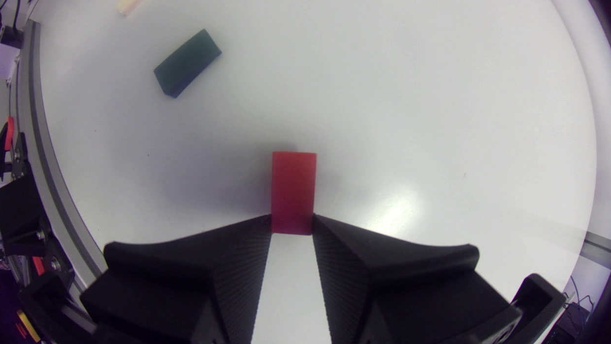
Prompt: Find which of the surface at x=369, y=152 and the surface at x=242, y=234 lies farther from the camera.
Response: the surface at x=369, y=152

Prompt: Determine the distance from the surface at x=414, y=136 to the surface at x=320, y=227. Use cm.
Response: 8.0 cm

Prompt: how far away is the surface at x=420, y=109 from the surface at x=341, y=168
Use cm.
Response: 6.5 cm

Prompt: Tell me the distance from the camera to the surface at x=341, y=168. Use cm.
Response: 12.8 cm

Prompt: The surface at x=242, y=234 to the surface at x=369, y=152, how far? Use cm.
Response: 8.4 cm

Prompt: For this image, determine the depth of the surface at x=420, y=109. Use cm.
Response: 12.6 cm

